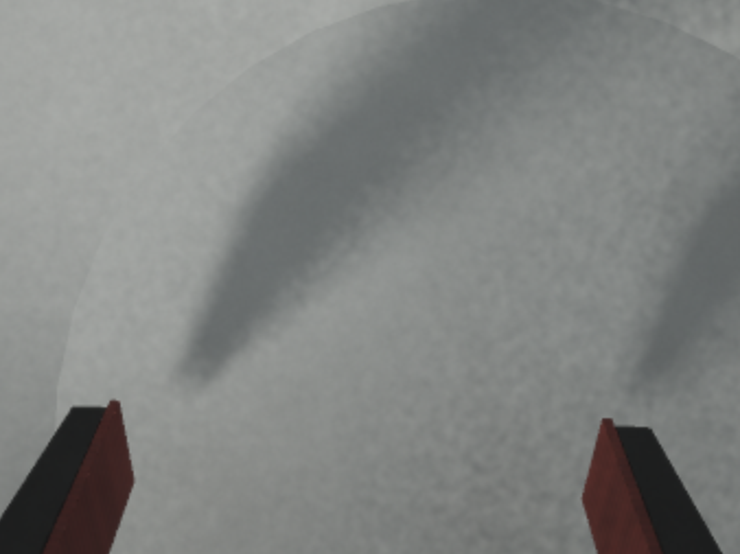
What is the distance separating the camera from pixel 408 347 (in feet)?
0.389

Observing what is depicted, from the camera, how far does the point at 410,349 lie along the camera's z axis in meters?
0.118

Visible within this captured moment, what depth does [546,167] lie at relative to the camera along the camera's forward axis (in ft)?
0.397

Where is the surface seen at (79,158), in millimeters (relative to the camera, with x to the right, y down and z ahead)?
(-48, -19, 117)

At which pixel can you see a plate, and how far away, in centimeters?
(395, 226), 12.0 centimeters

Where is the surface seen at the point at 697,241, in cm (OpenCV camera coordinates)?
(5.3, -0.6, 12.0)

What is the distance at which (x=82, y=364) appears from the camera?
117 mm

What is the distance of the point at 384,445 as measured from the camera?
11.7 centimetres

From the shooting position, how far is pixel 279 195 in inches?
4.72

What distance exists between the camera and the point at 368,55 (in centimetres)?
12.2

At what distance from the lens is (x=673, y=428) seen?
0.118 metres
